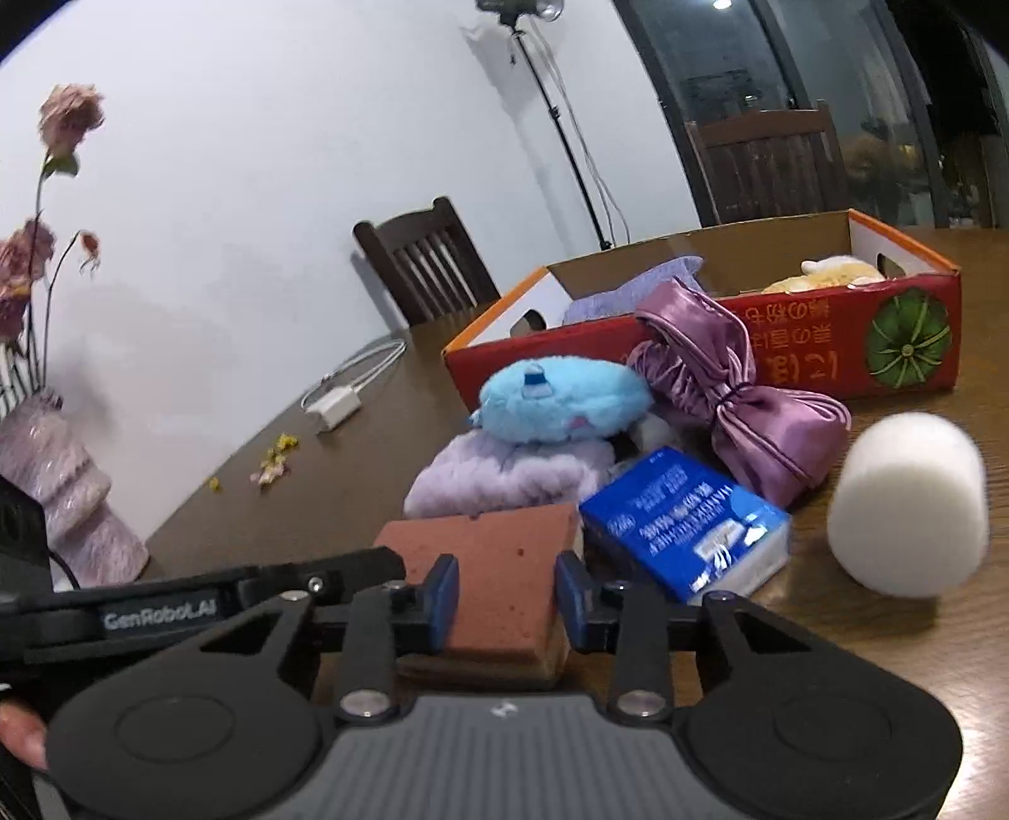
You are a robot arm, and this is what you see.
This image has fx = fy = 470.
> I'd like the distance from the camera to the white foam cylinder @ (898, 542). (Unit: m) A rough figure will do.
0.11 m.
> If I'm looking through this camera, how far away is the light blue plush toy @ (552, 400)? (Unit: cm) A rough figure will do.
21 cm.
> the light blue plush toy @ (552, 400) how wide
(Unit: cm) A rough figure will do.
4 cm.
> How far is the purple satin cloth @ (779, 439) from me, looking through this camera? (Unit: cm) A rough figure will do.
17 cm.
